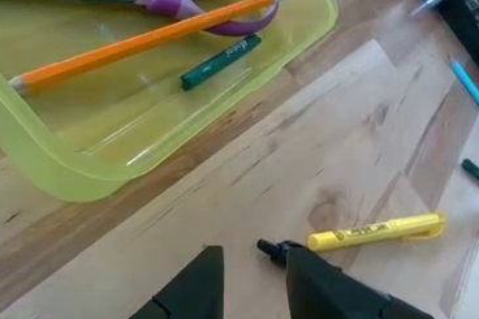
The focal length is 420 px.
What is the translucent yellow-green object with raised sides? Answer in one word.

Tray

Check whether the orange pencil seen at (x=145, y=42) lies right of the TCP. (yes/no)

no

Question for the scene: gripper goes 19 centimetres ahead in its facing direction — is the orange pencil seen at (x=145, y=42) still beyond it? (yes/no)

no

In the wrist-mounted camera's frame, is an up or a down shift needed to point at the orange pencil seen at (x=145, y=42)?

up

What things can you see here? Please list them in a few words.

Tray, orange pencil, scissors-like purple handle, green marker cap, yellow highlighter, wooden table, black gripper

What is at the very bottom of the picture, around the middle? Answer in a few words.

The robot's black gripper fingers

